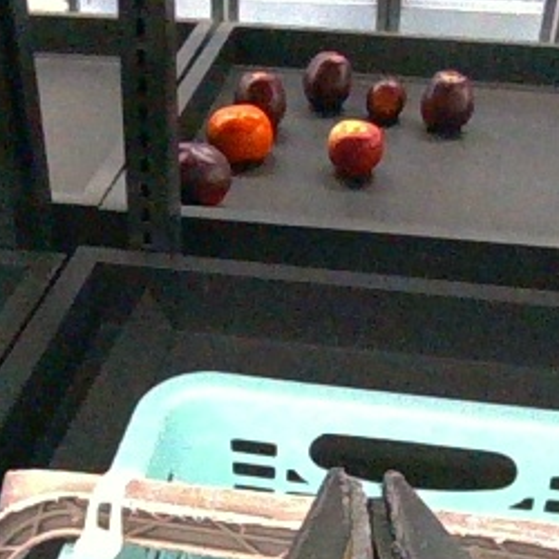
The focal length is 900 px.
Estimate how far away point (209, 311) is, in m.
0.86
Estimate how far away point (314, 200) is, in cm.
118.2
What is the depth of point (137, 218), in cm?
86.9
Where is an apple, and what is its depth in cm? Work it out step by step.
Location: (354, 141)
Edges: (355, 119), (355, 179)
Apparent span = 179 − 119 = 60 px
Actual span ≈ 8.5 cm
Depth = focal length × actual span / apparent span = 900 × 8.5 / 60 = 127.5 cm
